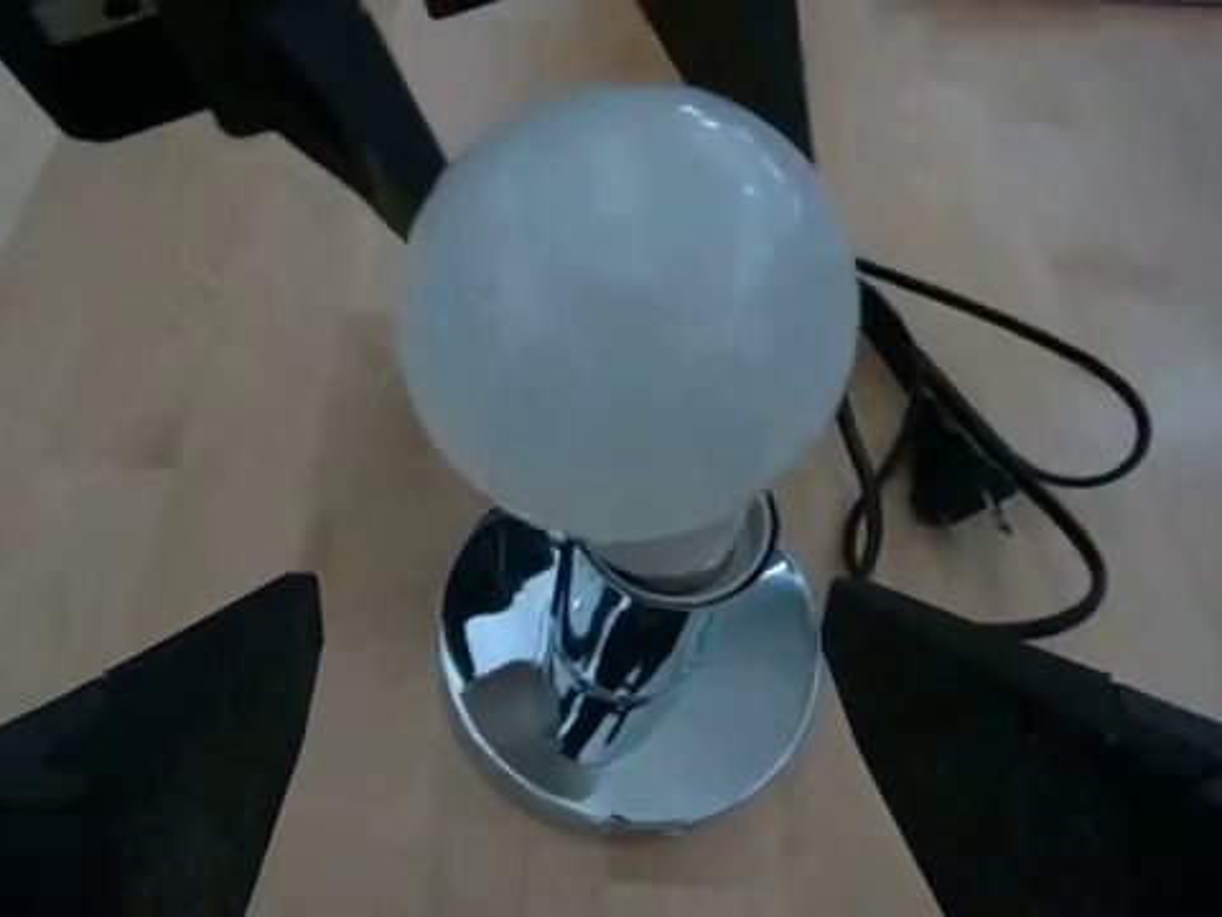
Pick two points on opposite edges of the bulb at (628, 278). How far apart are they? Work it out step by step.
Physical span ≈ 5.3 cm
Edges: (628, 87), (628, 541)
Span in pixels = 541 - 87 = 454 px
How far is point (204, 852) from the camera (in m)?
0.08
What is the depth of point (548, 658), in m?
0.21
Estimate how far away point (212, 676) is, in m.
0.08
